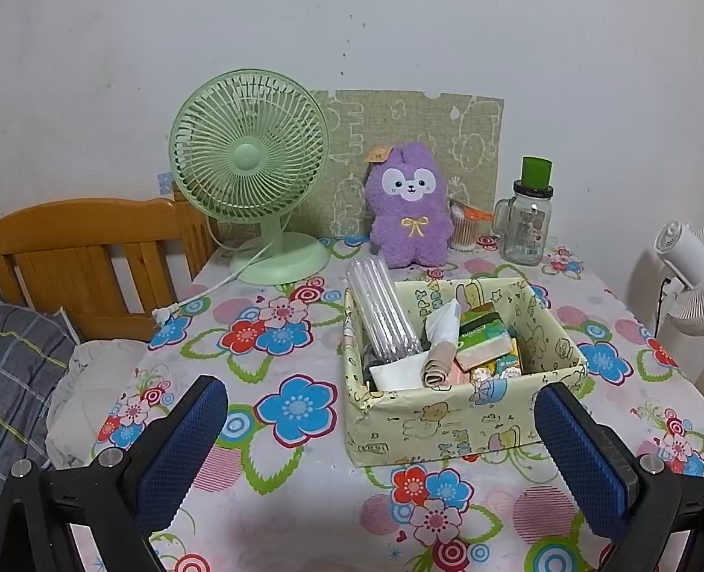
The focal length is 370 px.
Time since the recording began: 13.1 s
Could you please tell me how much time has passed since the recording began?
13.1 seconds
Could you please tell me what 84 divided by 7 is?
It is 12.
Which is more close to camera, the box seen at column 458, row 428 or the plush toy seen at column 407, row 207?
box
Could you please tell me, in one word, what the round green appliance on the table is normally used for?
Cooling
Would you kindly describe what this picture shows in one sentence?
A gripper's two blue-padded jaws reach towards a table with a floral cloth, which holds a green fan, a purple plush toy, a glass jar with a handle and an open patterned box of small items, with a wooden bed to the left.
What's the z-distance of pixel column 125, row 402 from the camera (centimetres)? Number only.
34.9
